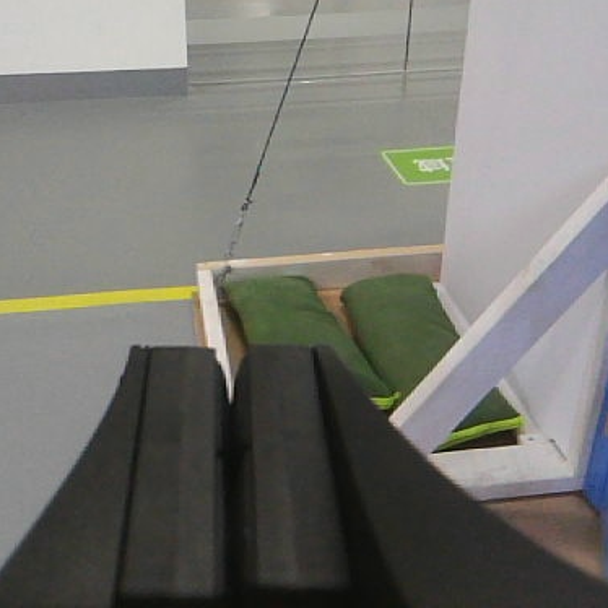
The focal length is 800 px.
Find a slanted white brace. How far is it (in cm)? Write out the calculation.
Position in the image: (586, 246)
Opposite edges: (509, 283), (552, 322)
Span in the image = √((552 - 509)² + (322 - 283)²) = 58 px
Physical span ≈ 8.3 cm
Distance = focal length · physical span / span in the image = 800 · 8.3 / 58 = 114.5 cm
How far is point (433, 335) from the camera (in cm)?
152.8
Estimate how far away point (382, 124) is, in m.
2.881
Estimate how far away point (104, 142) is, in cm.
276.7
